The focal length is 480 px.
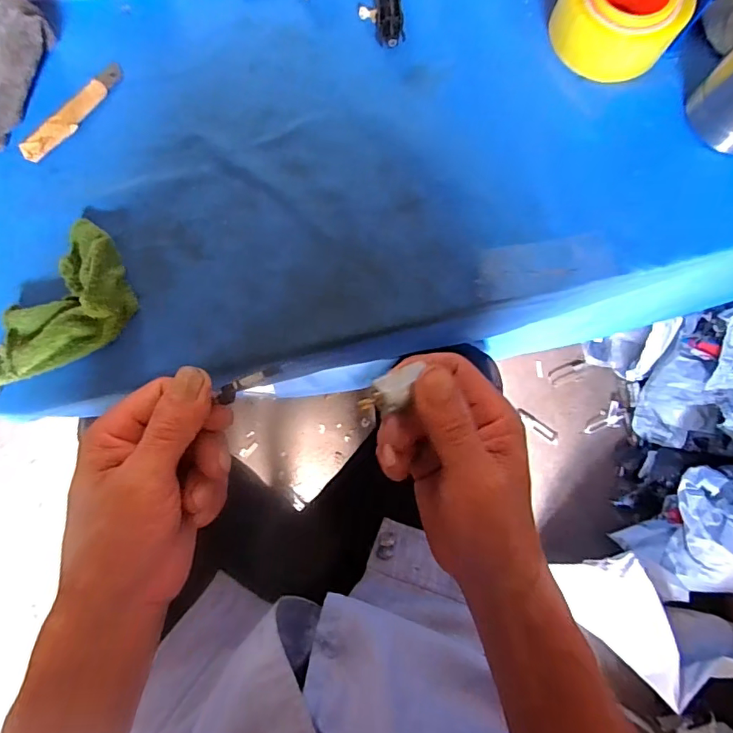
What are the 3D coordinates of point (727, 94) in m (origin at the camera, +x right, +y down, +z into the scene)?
(0.291, -0.221, 0.387)

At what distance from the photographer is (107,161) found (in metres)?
0.39

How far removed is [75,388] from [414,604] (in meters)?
0.33

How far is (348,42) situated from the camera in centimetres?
42.2

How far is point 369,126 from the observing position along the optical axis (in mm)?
404

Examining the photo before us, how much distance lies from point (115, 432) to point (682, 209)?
1.513 ft

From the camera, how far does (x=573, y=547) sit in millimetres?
953

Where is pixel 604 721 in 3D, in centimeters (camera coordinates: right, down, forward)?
(12.5, 18.7, 27.0)

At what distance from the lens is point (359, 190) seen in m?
0.39

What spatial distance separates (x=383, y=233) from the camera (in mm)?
387

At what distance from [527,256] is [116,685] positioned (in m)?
0.39

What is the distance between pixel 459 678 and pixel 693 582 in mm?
649

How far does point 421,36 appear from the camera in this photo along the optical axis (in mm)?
420

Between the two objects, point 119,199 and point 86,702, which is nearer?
point 86,702

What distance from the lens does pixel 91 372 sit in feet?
1.20

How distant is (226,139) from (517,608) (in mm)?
404

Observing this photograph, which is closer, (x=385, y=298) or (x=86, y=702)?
(x=86, y=702)

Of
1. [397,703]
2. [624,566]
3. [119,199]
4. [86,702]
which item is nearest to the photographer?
[86,702]

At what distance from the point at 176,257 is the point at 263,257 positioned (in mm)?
71

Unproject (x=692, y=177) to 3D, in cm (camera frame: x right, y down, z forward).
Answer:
(27.6, -16.2, 40.9)

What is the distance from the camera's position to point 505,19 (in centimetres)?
43.0

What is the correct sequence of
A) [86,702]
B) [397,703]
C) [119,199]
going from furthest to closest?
[119,199] > [397,703] > [86,702]
